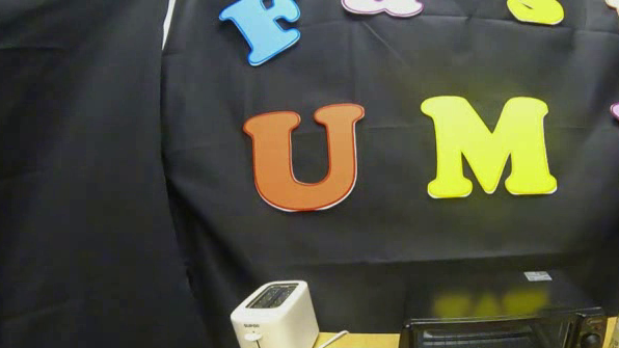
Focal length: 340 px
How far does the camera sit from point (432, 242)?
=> 72.6 cm
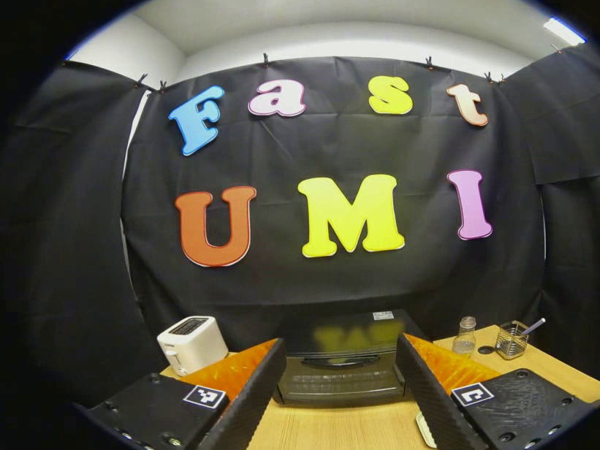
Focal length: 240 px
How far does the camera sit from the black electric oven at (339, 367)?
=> 30.5 cm
